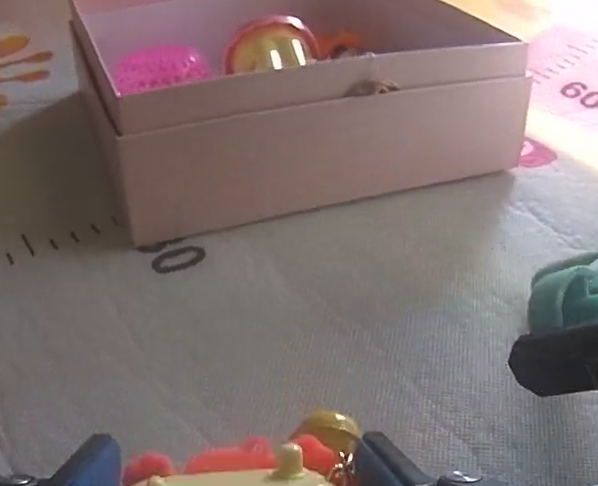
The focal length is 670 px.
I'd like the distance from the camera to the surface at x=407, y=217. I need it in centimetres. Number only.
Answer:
29.8
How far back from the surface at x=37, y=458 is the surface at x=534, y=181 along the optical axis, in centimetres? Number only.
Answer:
14.4
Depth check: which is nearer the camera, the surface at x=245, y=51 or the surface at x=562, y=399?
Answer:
surface at x=562, y=399
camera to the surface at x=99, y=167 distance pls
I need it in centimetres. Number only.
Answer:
33.5
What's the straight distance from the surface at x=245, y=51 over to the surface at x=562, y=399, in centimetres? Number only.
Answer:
24.7
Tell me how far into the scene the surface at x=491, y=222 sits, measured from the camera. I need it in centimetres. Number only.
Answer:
29.5
